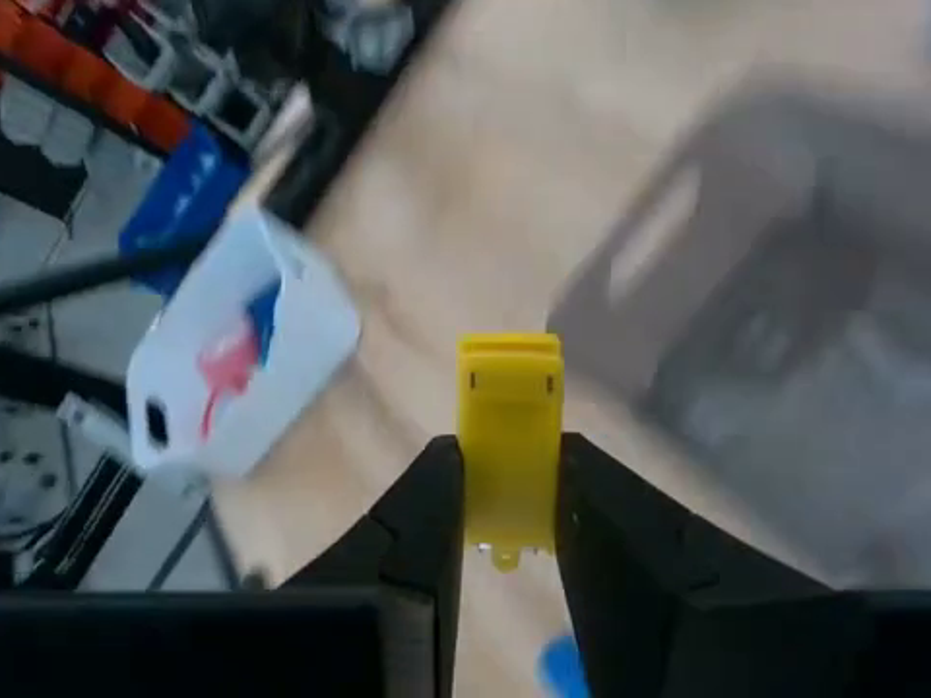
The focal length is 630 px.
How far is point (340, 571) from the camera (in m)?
0.062
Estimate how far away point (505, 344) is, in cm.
9.9
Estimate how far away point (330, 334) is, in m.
0.462
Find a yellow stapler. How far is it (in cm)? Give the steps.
Pixel: (511, 450)
Edges: (460, 451), (559, 451)
Size in the image = 559 - 460 = 99 px
Real size ~ 1.5 cm
Distance = focal length * real size / size in the image = 630 * 1.5 / 99 = 9.5 cm
